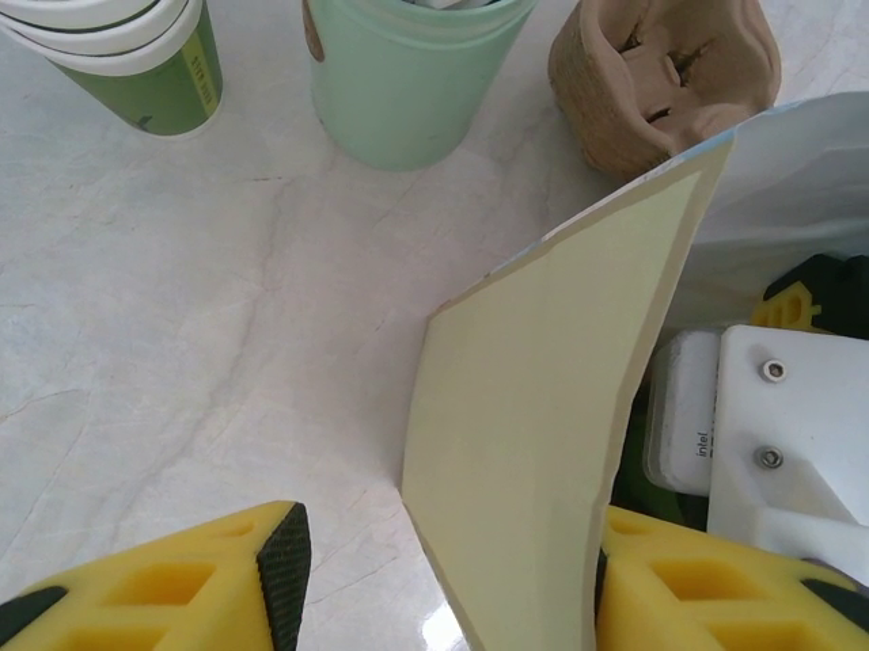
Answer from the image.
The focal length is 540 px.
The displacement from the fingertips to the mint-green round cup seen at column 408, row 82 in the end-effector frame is 0.009 meters to the left, 0.067 meters up and 0.190 meters forward.
